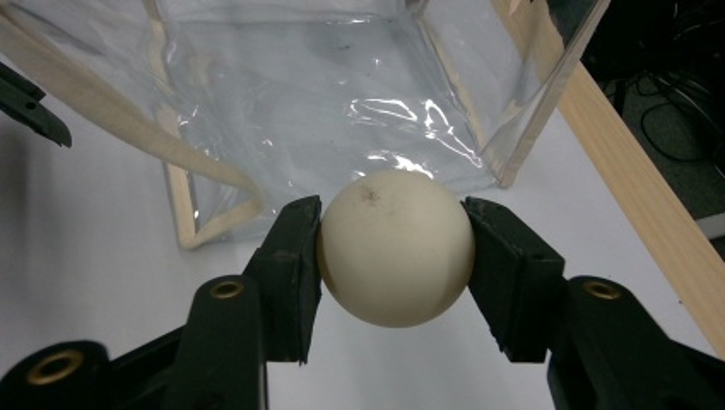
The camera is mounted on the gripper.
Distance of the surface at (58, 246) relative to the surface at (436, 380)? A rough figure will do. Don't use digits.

twenty-four centimetres

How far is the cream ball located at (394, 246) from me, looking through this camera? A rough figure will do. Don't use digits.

seven centimetres

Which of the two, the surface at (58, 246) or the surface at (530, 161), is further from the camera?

the surface at (530, 161)

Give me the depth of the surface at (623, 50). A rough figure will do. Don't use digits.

one hundred twenty-nine centimetres

